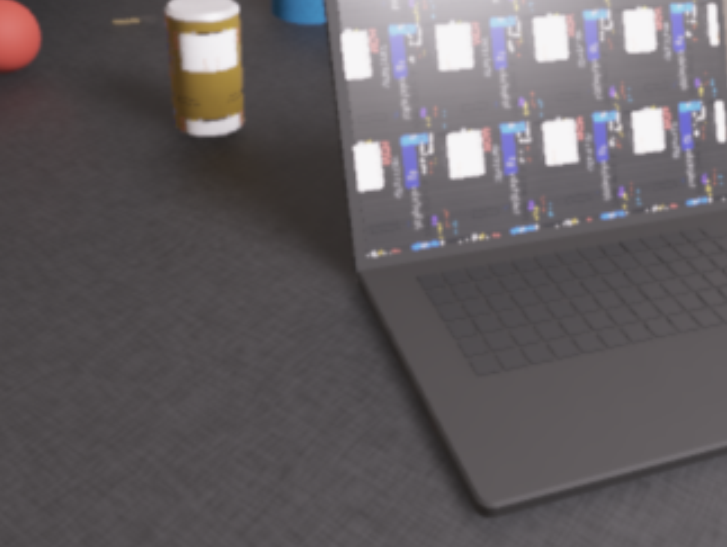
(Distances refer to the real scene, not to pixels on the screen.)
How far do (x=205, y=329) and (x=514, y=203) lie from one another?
252mm

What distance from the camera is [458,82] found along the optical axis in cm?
66.6

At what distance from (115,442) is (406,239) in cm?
25.0

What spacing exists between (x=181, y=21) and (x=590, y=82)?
36.2cm

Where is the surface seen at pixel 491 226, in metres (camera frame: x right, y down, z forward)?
(0.100, -0.037, 0.690)

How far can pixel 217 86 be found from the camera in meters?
0.826

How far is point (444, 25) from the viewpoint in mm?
657

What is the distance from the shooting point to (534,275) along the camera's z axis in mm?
663

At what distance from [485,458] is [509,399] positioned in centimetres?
5.2

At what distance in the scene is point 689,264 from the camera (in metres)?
0.681

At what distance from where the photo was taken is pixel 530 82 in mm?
683

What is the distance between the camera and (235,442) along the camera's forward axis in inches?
21.36

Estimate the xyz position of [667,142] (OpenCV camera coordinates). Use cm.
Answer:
(25.1, -10.8, 72.4)

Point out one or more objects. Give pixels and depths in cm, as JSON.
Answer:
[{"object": "can", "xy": [205, 64], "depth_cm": 81.0}, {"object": "laptop", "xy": [581, 232], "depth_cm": 71.3}]

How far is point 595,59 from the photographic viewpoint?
2.283 ft
